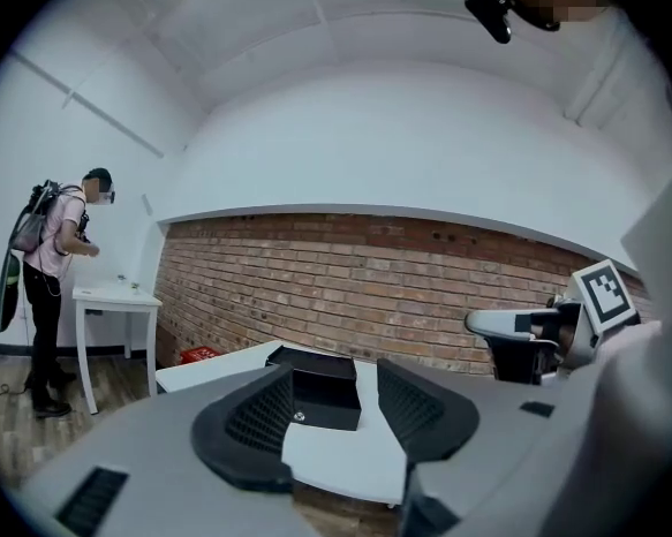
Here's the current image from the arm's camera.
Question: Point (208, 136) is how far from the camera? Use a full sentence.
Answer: Point (208, 136) has a depth from the camera of 51.0in.

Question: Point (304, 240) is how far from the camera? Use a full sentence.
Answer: Point (304, 240) has a depth from the camera of 35.9in.

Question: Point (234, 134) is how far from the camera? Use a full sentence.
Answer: Point (234, 134) has a depth from the camera of 44.7in.

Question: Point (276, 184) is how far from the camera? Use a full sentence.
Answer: Point (276, 184) has a depth from the camera of 34.0in.

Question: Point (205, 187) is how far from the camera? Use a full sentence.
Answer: Point (205, 187) has a depth from the camera of 41.6in.

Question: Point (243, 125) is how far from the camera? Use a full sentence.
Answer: Point (243, 125) has a depth from the camera of 44.6in.

